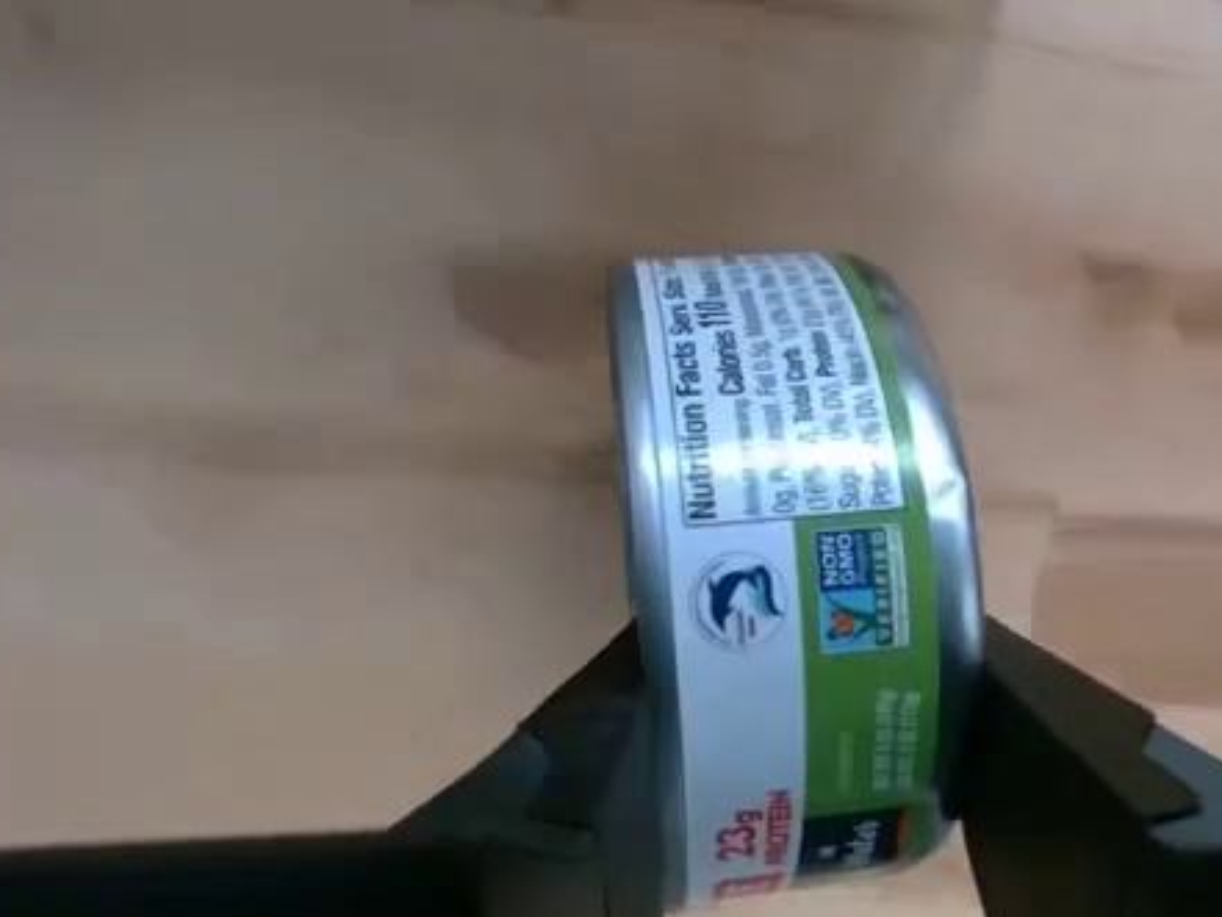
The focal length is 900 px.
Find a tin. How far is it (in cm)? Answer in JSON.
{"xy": [788, 527], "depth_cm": 8.9}
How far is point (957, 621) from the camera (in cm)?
9.1
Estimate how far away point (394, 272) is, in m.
0.155
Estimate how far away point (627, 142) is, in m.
0.152
